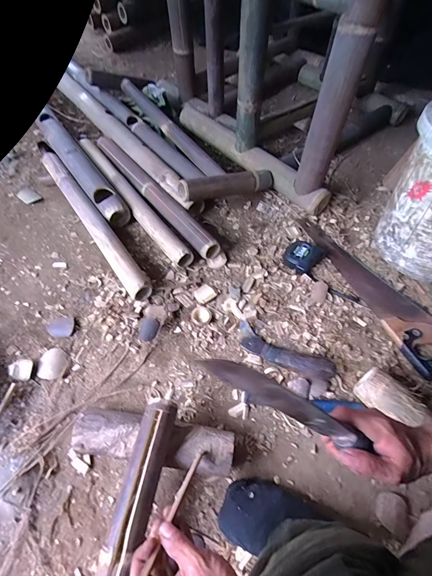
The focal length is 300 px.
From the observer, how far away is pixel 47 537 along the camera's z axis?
47.8cm

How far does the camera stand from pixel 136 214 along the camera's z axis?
0.84 m

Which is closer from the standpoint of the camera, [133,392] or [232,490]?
[232,490]

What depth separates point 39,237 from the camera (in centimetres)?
83.4

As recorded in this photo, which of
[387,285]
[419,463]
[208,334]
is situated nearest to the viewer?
[419,463]

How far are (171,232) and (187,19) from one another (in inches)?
27.95

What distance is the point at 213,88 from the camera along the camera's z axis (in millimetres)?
1011

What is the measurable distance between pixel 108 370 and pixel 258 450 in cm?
33.5

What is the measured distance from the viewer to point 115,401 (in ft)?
1.95

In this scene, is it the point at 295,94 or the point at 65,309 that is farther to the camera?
the point at 295,94

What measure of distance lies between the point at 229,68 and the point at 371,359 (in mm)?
1295

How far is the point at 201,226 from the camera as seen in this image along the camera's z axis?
791 mm

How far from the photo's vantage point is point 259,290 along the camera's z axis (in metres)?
0.75

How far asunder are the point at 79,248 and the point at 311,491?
2.468 feet

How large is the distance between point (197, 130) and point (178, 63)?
10.24 inches

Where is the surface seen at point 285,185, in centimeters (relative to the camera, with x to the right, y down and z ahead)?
(20.7, -30.3, 90.1)

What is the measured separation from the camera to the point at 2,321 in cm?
68.3

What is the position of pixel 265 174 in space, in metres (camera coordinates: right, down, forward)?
(0.147, -0.338, 0.904)

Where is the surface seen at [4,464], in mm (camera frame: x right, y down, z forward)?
(-360, 299, 517)

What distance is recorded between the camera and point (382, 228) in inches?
30.43

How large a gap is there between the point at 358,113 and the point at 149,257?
106.6cm

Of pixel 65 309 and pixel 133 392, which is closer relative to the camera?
pixel 133 392

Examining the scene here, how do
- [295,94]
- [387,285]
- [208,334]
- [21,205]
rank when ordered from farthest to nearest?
[295,94] → [21,205] → [387,285] → [208,334]
